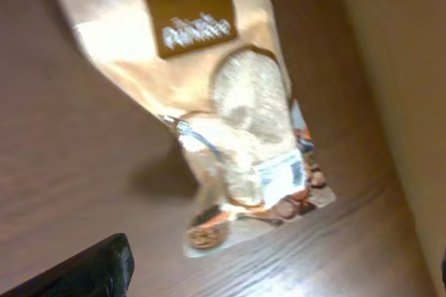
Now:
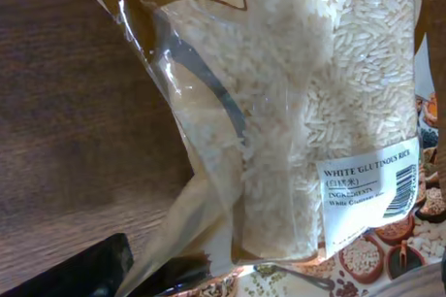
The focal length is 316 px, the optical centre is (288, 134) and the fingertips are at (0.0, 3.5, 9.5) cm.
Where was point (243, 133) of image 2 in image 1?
[221, 159]
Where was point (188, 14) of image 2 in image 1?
[193, 119]
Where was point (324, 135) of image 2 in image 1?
[255, 155]
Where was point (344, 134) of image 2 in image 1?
[263, 153]
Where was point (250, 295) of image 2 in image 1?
[236, 227]
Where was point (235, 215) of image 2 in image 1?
[223, 190]
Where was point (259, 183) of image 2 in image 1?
[231, 178]
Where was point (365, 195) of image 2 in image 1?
[278, 177]
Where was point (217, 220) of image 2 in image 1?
[217, 193]
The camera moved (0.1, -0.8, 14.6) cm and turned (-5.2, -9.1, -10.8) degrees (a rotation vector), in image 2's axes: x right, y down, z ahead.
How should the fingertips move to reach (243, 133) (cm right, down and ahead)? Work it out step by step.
In image 1: (221, 159)
Lens distortion: small
With the camera's turn undone = (221, 159) rotated by (5.2, 9.1, 10.8) degrees = (271, 122)
Shift in x = 271 - 243 = 28 px
Pixels from centre = 271 - 288 = -17 px
Depth = (focal length * move right - pixels from centre * move ahead) / shift = (316 * 0.1 - (-17) * 14.6) / 28 = (31.6 - (-248.2)) / 28 = 279.8 / 28 = 10.0 cm
Right of the camera = (x - centre x) * depth / focal length = (243 - 288) * 10.0 / 316 = -1.4 cm
Down from the camera = (y - centre y) * depth / focal length = (133 - 134) * 10.0 / 316 = 0.0 cm
Offset = (right, down, depth) - fingertips = (-1.4, 0.0, 10.0) - (0.0, 3.5, 9.5) = (-1.4, -3.5, 0.5) cm
If I closed now, would that point be between the fingertips? no
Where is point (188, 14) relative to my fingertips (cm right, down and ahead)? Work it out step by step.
In image 1: (193, 119)
Lens distortion: small
With the camera's turn undone = (193, 119) rotated by (5.2, 9.1, 10.8) degrees = (252, 79)
Shift in y = 79 - 14 = 65 px
Pixels from centre = 79 - 134 = -55 px
Depth = (focal length * move down - pixels from centre * move ahead) / shift = (316 * (-0.8) - (-55) * 14.6) / 65 = (-252.8 - (-803)) / 65 = 550.2 / 65 = 8.5 cm
Right of the camera = (x - centre x) * depth / focal length = (188 - 288) * 8.5 / 316 = -2.7 cm
Down from the camera = (y - centre y) * depth / focal length = (14 - 134) * 8.5 / 316 = -3.2 cm
Offset = (right, down, depth) - fingertips = (-2.7, -3.2, 8.5) - (0.0, 3.5, 9.5) = (-2.7, -6.7, -1.0) cm
If I closed now, would that point be between the fingertips? no
